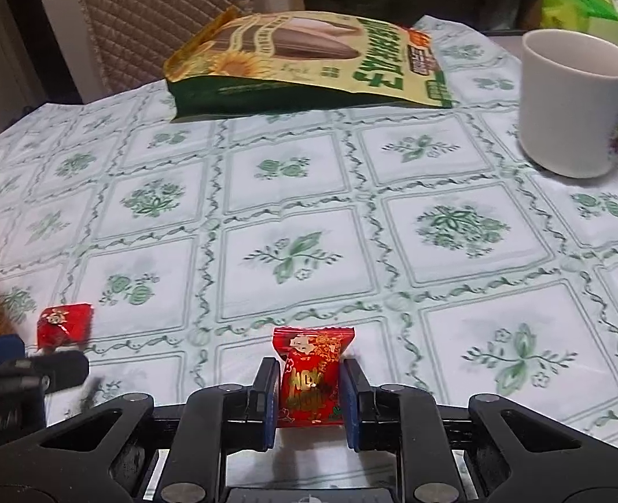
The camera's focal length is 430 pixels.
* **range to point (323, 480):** 15.6 centimeters
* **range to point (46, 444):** 6.3 centimeters
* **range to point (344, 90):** 33.9 centimeters
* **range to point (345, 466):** 15.9 centimeters
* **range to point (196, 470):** 6.2 centimeters
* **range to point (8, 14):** 214.7 centimeters
